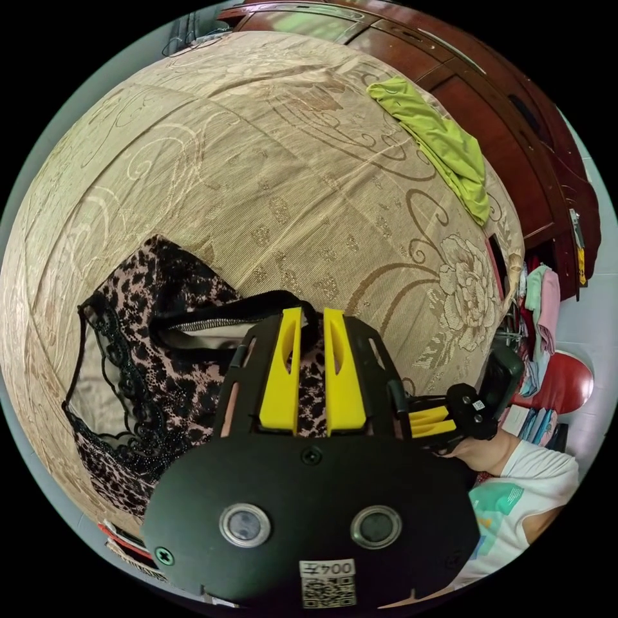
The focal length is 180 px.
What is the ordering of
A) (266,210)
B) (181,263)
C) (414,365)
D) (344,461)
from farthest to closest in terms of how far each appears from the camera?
(414,365) > (266,210) > (181,263) > (344,461)

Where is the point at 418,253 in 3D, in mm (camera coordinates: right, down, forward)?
(203, -116, 300)

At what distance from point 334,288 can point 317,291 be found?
0.03m

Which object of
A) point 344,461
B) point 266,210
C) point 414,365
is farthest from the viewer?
point 414,365

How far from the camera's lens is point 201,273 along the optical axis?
194mm

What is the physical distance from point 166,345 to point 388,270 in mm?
350

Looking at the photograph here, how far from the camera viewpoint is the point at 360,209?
270 millimetres

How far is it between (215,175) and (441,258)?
1.462ft

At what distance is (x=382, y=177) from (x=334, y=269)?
0.24 m

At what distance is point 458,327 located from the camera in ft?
1.09

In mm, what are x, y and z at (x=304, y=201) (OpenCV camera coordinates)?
(-11, -171, 245)

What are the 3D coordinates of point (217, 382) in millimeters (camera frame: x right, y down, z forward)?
(-126, 92, 214)

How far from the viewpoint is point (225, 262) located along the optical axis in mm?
217

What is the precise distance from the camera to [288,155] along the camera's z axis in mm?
235

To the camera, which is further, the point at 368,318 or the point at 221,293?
the point at 368,318

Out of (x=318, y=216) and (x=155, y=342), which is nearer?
(x=155, y=342)

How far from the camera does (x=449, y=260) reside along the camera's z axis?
32.6 cm

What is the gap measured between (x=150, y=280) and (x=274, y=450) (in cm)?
25.5

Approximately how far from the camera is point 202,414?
203 millimetres

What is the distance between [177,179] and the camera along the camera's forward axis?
183mm

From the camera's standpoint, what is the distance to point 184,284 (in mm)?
190

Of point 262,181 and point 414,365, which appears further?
point 414,365
